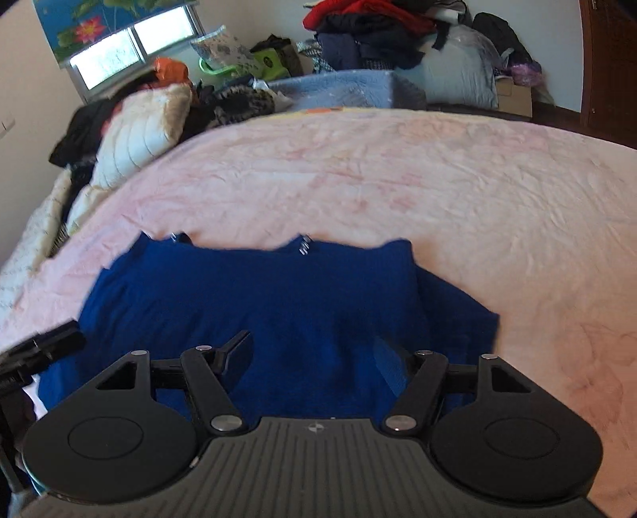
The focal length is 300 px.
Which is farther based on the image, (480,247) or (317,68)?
(317,68)

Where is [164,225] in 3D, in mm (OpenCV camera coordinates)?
(-209, -59, 374)

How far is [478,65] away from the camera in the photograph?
3.449 feet

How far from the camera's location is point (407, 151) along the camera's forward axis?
322mm

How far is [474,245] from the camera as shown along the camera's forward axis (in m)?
0.211

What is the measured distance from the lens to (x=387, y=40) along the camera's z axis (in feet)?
3.388

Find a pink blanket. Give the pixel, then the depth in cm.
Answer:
(458, 191), 25.6 cm

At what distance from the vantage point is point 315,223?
28.3 cm

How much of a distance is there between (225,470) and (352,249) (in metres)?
0.210

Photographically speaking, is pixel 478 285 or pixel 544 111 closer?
pixel 478 285

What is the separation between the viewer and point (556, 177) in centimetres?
22.5

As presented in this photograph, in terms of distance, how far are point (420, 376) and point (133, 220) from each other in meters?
0.486

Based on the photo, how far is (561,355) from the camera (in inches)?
5.26

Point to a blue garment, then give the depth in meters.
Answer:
[254,303], 0.225 meters

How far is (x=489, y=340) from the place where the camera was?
6.12 inches

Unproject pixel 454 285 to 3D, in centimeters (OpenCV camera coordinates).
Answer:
(10.0, 1.3, 19.5)

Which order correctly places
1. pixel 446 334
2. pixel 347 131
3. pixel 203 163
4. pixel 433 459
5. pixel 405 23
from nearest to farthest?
pixel 433 459 → pixel 446 334 → pixel 347 131 → pixel 203 163 → pixel 405 23

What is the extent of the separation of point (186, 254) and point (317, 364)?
189 mm

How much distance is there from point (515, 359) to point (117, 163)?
2.703 feet
